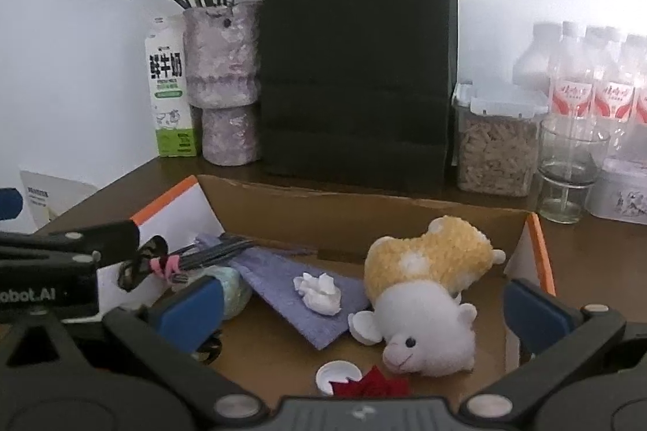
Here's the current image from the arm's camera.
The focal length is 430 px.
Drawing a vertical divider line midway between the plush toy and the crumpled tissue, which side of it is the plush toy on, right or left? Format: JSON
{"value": "right"}
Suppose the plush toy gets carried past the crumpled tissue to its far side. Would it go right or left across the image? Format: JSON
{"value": "left"}
